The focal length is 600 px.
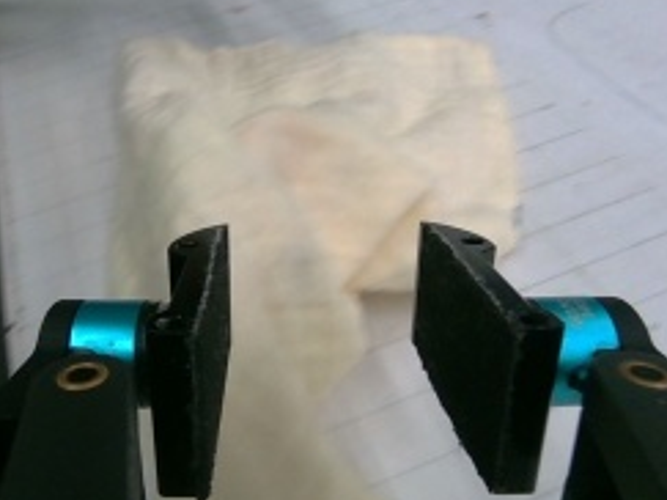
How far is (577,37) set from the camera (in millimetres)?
304

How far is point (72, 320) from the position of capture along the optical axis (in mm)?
77

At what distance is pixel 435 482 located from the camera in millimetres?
166

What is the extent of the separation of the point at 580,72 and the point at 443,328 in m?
0.228

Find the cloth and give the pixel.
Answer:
(314, 141)

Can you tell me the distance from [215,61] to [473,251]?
212 millimetres

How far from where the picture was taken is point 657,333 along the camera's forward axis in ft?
0.646

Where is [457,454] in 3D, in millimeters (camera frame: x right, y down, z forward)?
(34, 57, 171)

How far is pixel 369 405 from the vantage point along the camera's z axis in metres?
0.181

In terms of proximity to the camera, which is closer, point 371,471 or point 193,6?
point 371,471

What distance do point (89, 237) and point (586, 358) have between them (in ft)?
0.654

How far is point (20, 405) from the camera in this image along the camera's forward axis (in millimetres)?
66

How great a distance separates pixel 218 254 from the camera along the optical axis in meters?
0.097

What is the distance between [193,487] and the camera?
0.075 m

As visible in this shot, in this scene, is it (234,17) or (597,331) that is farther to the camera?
(234,17)

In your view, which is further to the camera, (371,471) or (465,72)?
(465,72)

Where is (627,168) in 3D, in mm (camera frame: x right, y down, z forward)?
(112, -31, 244)

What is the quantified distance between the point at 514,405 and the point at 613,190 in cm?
18.4
